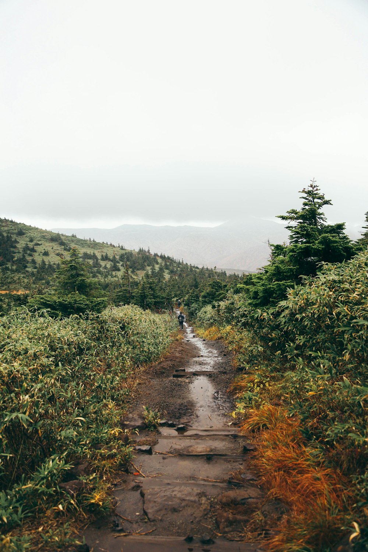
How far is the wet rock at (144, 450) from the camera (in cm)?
535.5
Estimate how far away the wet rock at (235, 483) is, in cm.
427.3
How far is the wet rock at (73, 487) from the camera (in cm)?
396.7
